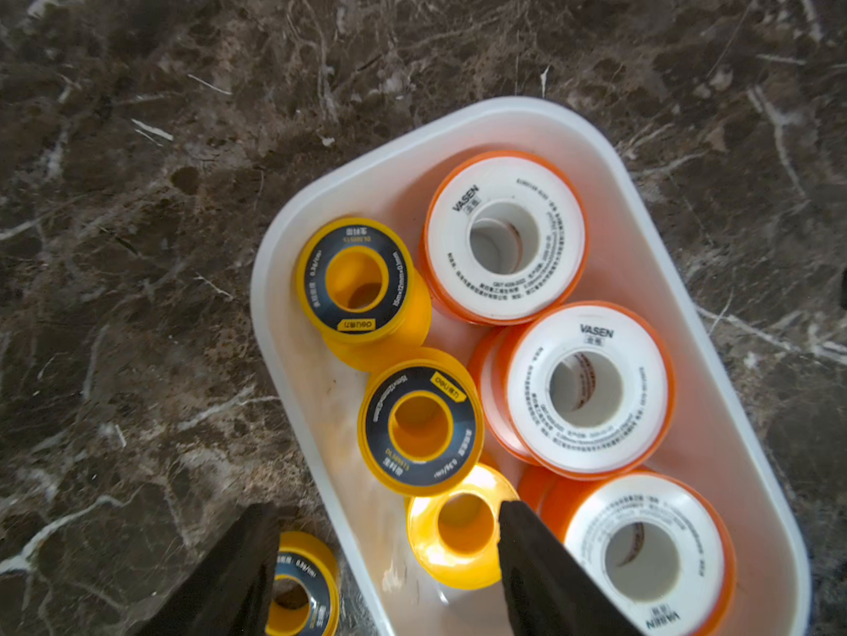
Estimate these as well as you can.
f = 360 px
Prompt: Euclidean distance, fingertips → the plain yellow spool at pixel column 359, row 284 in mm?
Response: 100 millimetres

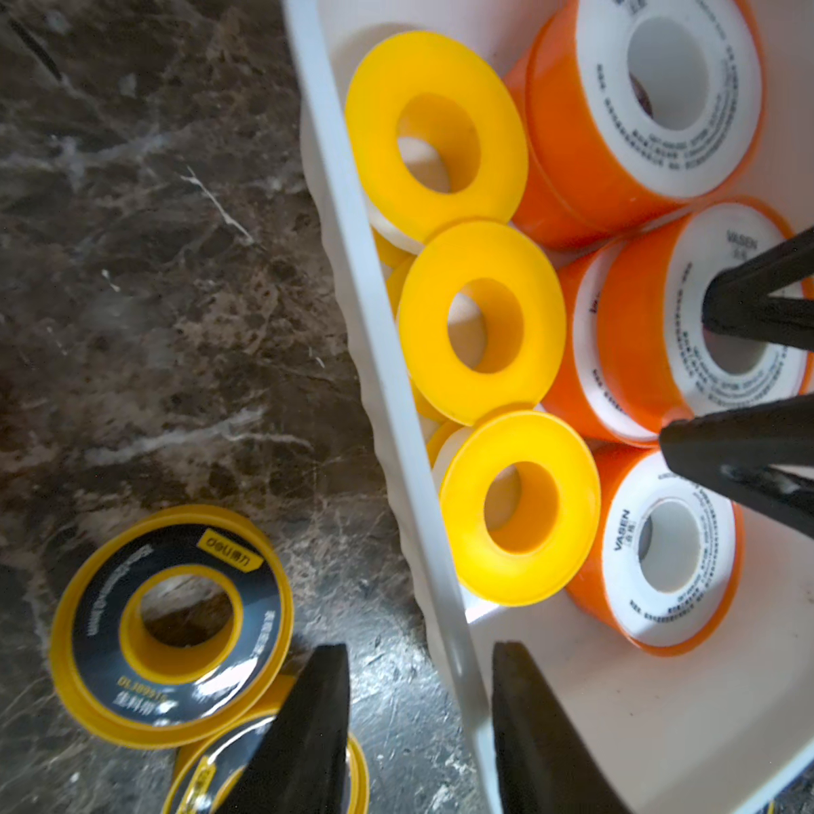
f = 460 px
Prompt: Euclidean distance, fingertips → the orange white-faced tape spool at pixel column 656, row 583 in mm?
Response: 116 millimetres

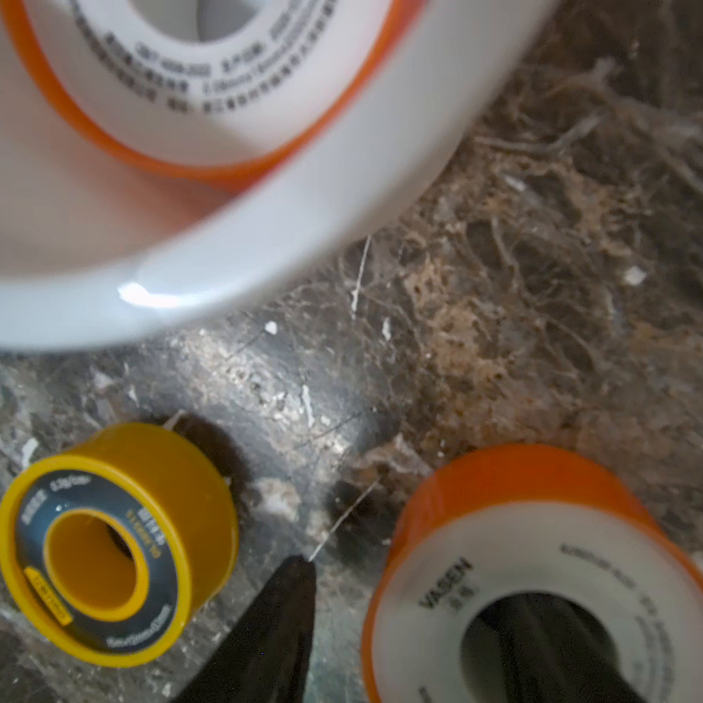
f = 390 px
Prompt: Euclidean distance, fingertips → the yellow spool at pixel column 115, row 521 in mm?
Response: 71 millimetres

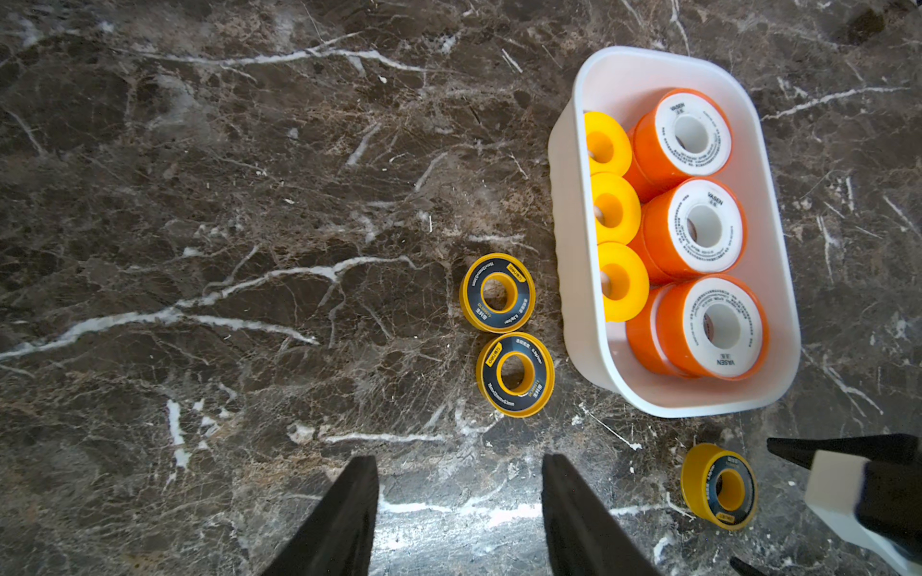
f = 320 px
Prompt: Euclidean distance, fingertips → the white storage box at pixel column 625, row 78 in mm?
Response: 298 millimetres

